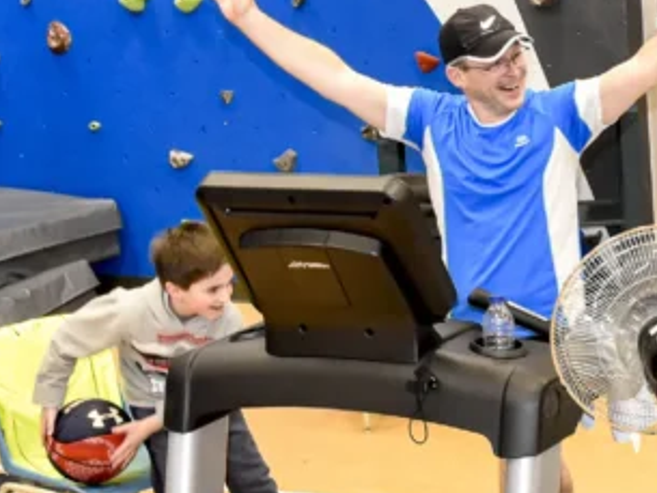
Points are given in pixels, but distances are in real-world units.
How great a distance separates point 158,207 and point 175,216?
0.10m

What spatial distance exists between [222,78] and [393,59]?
97cm

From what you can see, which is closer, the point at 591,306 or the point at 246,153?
the point at 591,306

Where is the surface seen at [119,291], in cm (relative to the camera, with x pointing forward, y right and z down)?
(547, -55, 12)

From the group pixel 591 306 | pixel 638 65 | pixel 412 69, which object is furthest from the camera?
pixel 412 69

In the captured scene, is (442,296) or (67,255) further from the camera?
(67,255)

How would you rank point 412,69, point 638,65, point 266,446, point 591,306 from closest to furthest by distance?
point 591,306 → point 638,65 → point 266,446 → point 412,69

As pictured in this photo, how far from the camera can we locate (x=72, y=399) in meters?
5.82

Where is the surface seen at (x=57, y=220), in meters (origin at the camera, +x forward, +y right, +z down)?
(9.58, -1.26, -0.12)

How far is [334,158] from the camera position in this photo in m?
9.64

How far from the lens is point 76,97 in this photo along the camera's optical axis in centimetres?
1013

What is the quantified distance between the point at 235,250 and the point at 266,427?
401 centimetres

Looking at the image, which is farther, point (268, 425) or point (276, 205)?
point (268, 425)

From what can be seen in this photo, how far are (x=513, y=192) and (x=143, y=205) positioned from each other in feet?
17.6

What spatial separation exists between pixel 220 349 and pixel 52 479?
1.66 metres

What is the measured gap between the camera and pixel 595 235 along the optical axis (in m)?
7.22

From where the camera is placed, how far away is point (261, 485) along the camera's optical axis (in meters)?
5.61

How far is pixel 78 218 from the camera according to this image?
9758mm

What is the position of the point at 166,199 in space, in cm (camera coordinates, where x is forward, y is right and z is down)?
(1004, -79, -23)

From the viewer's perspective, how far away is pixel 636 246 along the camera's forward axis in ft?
11.7

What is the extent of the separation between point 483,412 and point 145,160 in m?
6.56

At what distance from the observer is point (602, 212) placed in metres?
7.99

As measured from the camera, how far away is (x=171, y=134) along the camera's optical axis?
9991 mm
